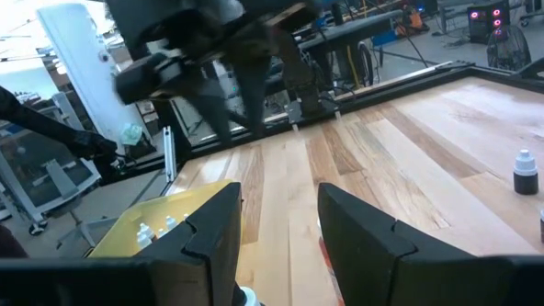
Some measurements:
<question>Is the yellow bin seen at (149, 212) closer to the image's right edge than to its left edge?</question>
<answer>no</answer>
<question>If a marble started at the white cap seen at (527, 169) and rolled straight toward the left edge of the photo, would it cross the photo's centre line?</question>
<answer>yes</answer>
